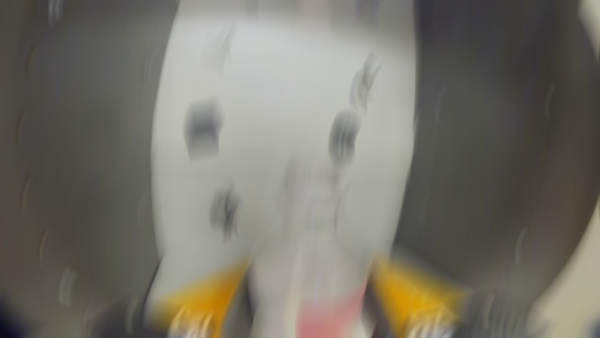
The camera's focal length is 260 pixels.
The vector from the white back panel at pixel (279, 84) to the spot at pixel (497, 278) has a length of 38.0 centimeters.
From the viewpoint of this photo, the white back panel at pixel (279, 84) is 30.3 centimeters away.
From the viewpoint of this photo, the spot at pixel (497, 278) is 19.2 centimeters away.
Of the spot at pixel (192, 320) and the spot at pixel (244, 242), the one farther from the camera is the spot at pixel (244, 242).
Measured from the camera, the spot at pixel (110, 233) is 15.7 centimeters away.
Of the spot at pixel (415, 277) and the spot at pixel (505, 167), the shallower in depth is the spot at pixel (505, 167).
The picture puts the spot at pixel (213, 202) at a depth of 30.8 centimeters.
